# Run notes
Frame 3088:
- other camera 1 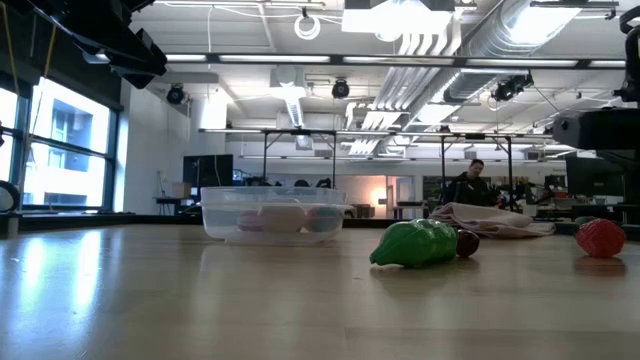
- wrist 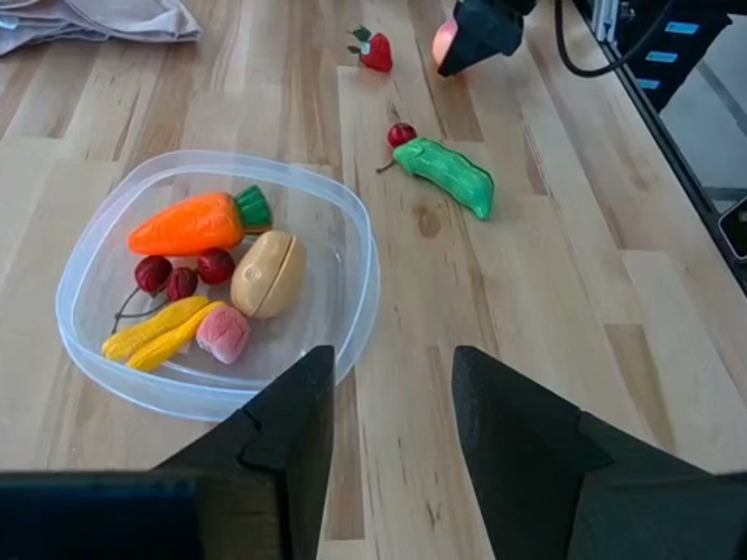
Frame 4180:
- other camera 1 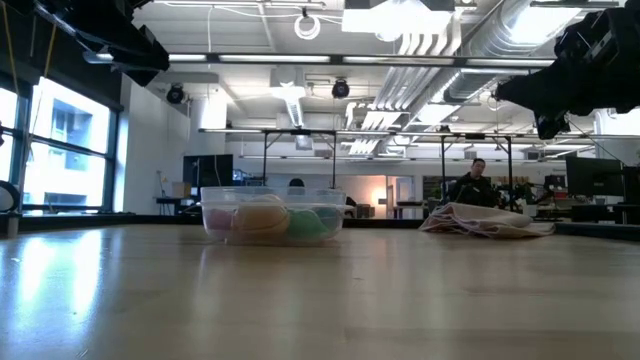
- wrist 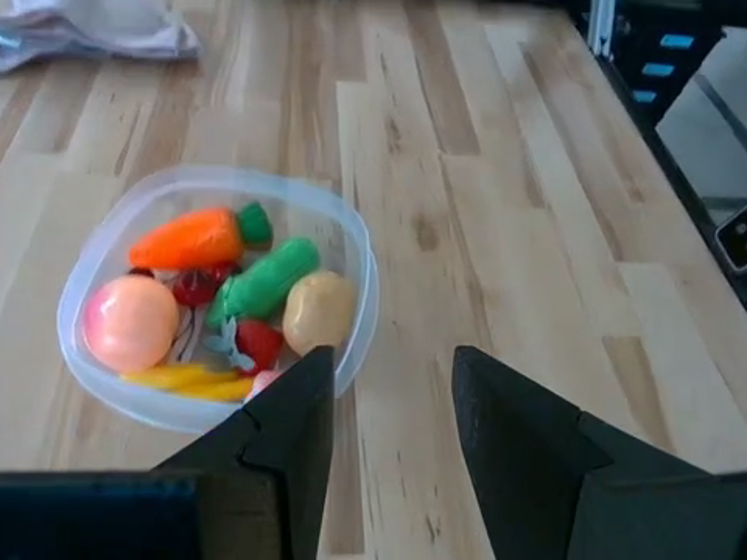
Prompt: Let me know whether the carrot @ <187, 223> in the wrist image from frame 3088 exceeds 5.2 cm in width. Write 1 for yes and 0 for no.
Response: 0

